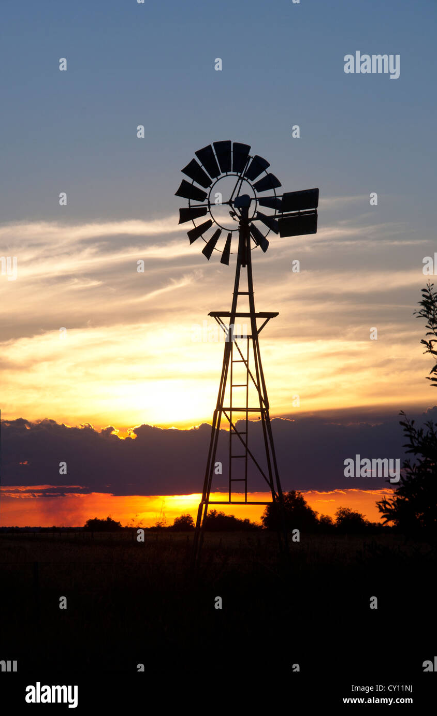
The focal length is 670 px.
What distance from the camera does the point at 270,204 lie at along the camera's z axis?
19.1 m

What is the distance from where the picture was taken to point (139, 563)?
1877cm

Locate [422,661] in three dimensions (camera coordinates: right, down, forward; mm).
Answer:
(3303, 4905, 10816)

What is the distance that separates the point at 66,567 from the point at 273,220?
524 inches

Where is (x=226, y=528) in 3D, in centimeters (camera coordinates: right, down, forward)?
(66, 1408, 5515)

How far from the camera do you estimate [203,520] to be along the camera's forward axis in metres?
18.0

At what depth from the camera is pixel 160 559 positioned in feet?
63.0

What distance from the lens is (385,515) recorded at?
12.3 metres

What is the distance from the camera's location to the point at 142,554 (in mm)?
22422

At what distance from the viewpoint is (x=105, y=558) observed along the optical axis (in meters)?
20.9

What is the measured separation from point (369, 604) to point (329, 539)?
85.1 ft

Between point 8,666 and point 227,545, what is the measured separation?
58.3 ft

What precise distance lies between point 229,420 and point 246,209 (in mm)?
6037

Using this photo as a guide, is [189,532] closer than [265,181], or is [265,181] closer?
[265,181]

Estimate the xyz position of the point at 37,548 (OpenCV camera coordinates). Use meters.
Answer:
(-10.13, 10.64, 37.38)

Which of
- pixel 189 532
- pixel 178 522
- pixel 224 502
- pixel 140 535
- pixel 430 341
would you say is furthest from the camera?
pixel 178 522

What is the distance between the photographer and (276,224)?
1872 centimetres

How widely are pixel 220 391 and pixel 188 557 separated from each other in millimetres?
5054
